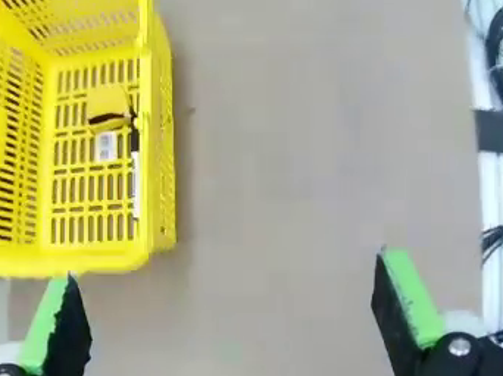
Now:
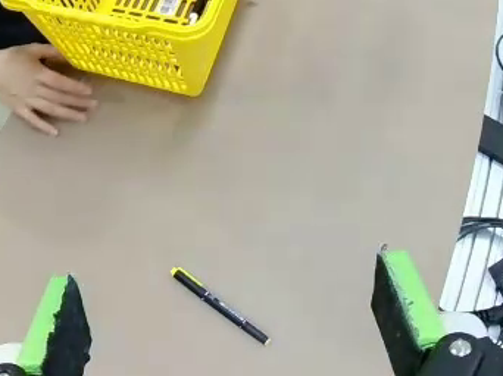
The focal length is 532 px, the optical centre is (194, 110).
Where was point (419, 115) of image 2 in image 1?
[408, 178]
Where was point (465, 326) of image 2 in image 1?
on the gripper
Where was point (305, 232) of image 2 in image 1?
[327, 350]
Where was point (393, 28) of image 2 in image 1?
[350, 79]
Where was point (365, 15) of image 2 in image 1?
[315, 75]
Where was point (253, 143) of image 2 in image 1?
[246, 276]
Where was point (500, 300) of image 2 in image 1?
out of view
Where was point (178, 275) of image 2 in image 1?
out of view
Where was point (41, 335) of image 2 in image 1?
on the gripper
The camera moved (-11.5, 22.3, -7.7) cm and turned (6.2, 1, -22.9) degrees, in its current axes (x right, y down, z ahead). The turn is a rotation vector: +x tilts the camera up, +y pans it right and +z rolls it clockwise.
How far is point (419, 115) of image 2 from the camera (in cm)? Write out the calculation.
Same point in image 1: (408, 178)
Lens distortion: too large to triangulate
Depth ≈ 64.7 cm
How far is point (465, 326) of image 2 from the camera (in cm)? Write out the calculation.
Same point in image 1: it moves with the camera, so can't triangulate
Depth ≈ 10.1 cm
